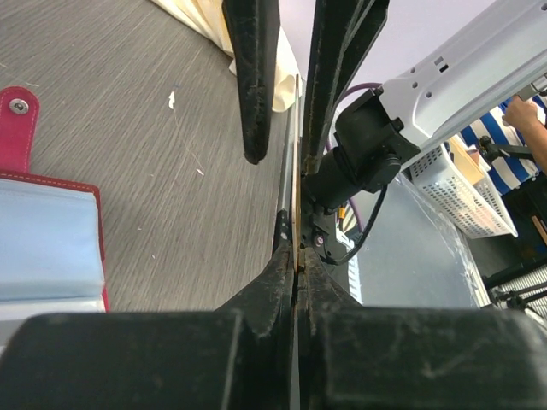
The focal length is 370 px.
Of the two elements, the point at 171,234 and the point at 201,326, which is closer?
the point at 201,326

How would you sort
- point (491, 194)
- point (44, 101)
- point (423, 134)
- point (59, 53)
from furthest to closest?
point (491, 194) → point (423, 134) → point (59, 53) → point (44, 101)

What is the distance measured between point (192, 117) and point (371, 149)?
0.628 ft

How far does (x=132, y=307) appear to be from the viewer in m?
0.245

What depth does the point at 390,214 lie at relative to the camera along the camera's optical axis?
2.086 feet

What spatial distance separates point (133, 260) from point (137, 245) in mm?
12

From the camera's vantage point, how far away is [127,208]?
0.284 m

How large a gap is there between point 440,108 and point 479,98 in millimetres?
40

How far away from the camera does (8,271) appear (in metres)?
0.201

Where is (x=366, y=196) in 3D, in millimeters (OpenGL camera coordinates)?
(154, 13, -604)

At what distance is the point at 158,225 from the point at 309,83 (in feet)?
0.708

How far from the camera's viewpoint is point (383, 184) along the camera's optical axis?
0.403 m

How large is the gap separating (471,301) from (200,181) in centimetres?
60.8

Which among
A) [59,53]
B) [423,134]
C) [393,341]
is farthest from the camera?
[423,134]

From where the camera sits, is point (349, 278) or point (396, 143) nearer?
point (396, 143)

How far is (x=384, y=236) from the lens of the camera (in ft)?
1.871

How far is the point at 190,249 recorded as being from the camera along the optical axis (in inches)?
11.92

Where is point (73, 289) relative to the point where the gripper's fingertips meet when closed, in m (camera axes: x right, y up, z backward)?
(-0.122, -0.029, -0.069)

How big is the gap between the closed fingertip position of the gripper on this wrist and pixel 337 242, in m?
0.306

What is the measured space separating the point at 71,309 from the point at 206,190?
0.542 ft

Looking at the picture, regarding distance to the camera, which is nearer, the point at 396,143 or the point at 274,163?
the point at 396,143

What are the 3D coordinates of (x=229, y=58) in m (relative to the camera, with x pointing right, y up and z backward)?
(-0.062, 0.210, -0.536)

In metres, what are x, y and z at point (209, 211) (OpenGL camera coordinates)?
(-0.057, -0.006, -0.341)

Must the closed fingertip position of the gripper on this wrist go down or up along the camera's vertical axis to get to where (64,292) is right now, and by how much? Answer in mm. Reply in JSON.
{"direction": "down", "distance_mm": 30}

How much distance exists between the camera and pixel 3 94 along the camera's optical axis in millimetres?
235

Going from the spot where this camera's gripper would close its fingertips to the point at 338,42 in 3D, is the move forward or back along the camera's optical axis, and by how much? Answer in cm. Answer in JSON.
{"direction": "back", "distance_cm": 4.4}

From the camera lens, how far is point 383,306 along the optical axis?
1.497 feet
